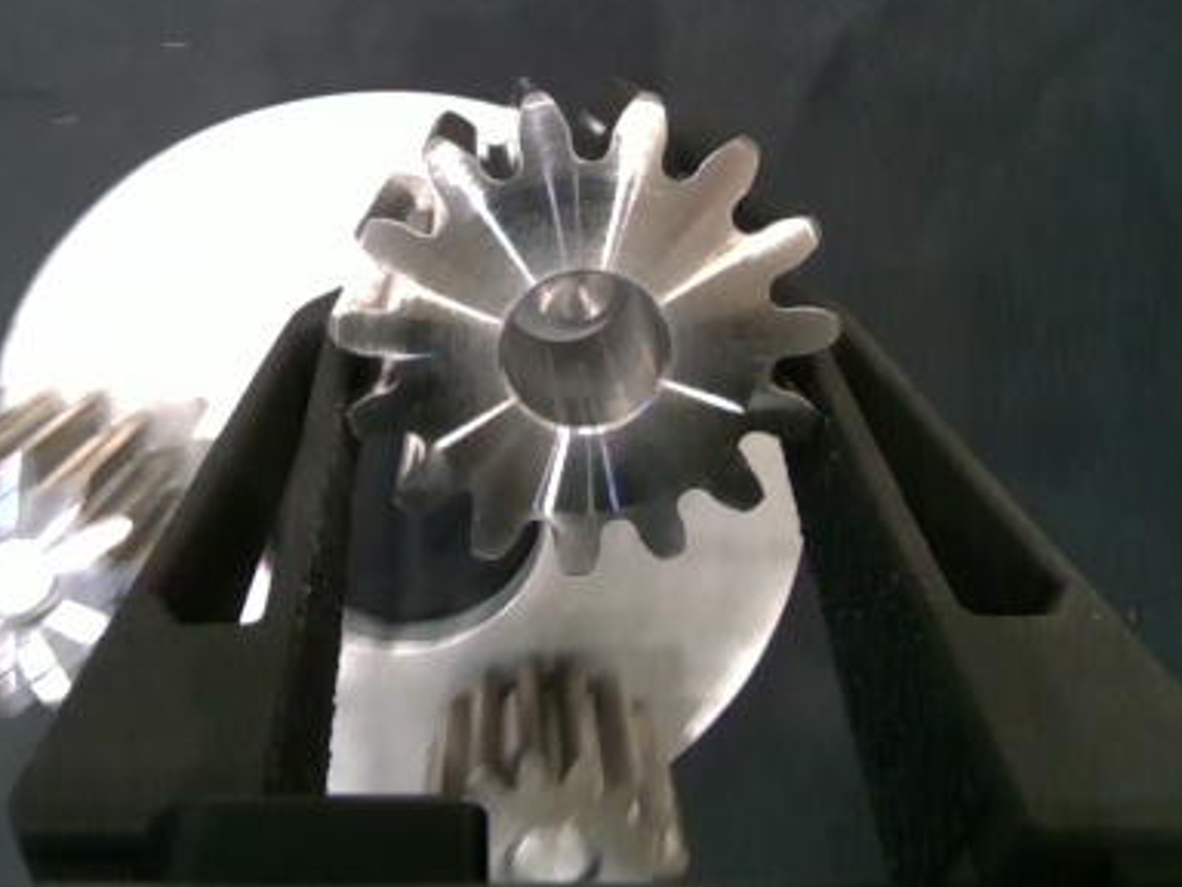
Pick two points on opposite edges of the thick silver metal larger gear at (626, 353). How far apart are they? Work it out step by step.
Real size ~ 4.6 cm
Edges: (361, 229), (791, 430)
Size in pixels = sqrt((791 - 361)**2 + (430 - 229)**2) = 475 px
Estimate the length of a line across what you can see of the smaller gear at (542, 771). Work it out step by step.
Real size ~ 3.6 cm
Edges: (429, 776), (665, 767)
Size in pixels = sqrt((665 - 429)**2 + (776 - 767)**2) = 236 px
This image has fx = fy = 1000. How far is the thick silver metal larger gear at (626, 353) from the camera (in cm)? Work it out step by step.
Depth = focal length * real size / size in pixels = 1000 * 4.6 / 475 = 9.7 cm
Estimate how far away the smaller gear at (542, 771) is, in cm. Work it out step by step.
Depth = focal length * real size / size in pixels = 1000 * 3.6 / 236 = 15.3 cm
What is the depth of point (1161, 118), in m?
0.152
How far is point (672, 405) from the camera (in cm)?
9.8
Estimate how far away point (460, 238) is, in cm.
9.6
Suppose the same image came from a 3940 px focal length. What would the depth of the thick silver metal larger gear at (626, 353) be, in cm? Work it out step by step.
Depth = focal length * real size / size in pixels = 3940 * 4.6 / 475 = 38.2 cm
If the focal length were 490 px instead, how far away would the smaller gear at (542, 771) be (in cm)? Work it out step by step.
Depth = focal length * real size / size in pixels = 490 * 3.6 / 236 = 7.5 cm
